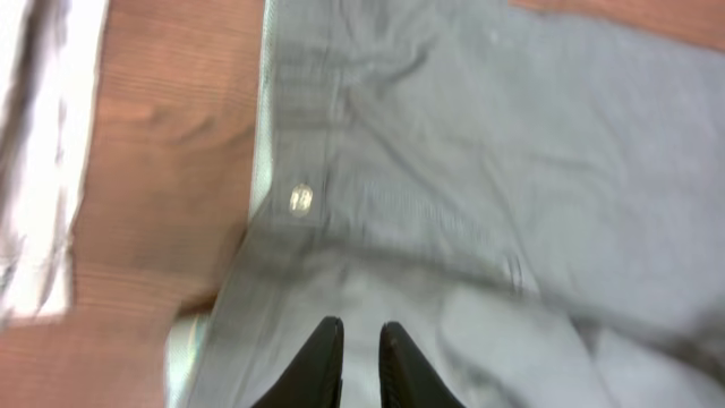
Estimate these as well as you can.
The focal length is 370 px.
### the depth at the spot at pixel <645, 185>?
roughly 313 mm

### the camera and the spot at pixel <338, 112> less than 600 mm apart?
yes

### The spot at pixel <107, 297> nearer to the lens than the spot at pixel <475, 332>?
yes

